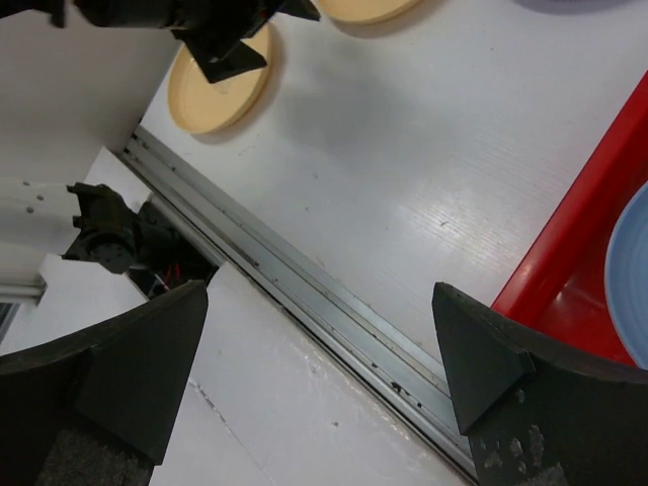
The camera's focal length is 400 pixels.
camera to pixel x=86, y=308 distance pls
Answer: Somewhere near 0.642 meters.
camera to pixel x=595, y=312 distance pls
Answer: Somewhere near 0.298 meters.
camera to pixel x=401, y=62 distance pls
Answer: Somewhere near 0.435 meters.
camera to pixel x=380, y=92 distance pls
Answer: Somewhere near 0.441 meters.
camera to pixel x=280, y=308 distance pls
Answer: Somewhere near 0.453 meters.
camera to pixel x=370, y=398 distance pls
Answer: Somewhere near 0.376 meters.
